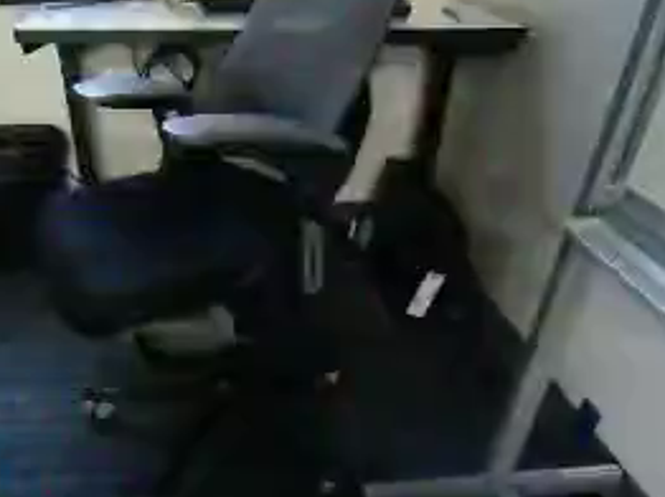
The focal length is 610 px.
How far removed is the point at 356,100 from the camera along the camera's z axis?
996 millimetres

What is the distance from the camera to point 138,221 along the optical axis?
1112 mm

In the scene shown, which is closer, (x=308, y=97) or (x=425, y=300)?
(x=308, y=97)

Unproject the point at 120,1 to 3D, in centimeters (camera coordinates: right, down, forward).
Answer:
(-59.6, -66.8, 181.1)

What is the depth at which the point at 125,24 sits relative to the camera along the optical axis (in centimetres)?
155.3

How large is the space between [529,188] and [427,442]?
0.741m

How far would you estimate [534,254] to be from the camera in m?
1.701

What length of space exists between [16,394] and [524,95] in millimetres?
1527

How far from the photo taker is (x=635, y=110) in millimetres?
861

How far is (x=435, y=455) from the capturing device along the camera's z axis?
1.367 metres

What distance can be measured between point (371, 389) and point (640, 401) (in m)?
0.607

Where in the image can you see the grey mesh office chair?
(295,39)

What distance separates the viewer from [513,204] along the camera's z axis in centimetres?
181.6

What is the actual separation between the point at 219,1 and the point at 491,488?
1454 mm

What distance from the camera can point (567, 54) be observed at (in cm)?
161.0

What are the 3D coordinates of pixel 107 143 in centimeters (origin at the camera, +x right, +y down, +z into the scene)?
(-75.2, -34.3, 206.6)

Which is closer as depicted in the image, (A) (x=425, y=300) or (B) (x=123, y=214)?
(B) (x=123, y=214)

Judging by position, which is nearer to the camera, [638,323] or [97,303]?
[97,303]
